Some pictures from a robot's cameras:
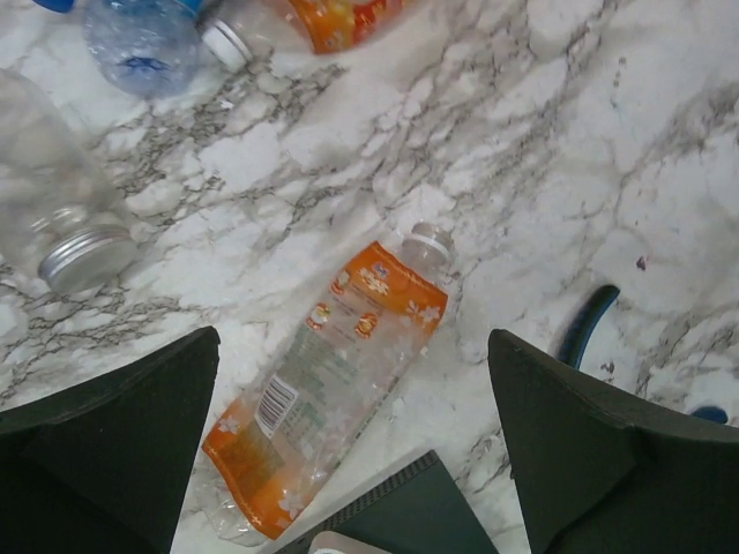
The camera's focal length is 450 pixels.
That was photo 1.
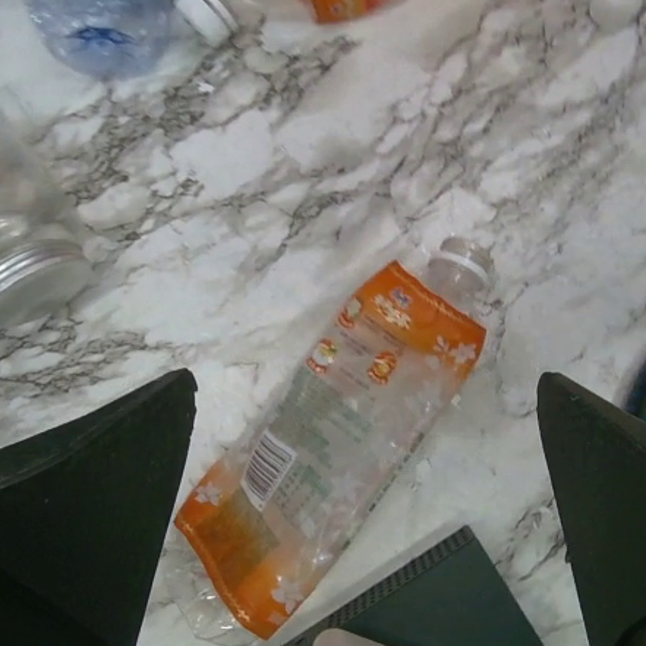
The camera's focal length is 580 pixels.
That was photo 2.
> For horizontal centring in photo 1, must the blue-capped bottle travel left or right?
right
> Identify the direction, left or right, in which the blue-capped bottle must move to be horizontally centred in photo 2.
right
